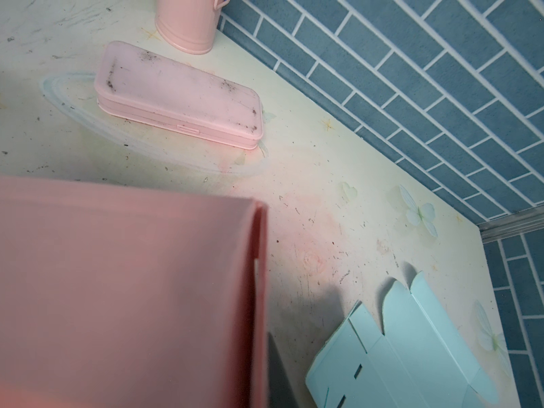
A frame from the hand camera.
**which way from the gripper is the pencil case @ column 179, row 95 in the image, left or right?**
left

**Which way along the image's horizontal axis does the flat blue box blank @ column 412, row 353 need to go to meet the pencil case @ column 179, row 95? Reply with left or right.**
left

**To reach the pencil case @ column 179, row 95 in this image, which way should the flat blue box blank @ column 412, row 353 go vertically?**
up

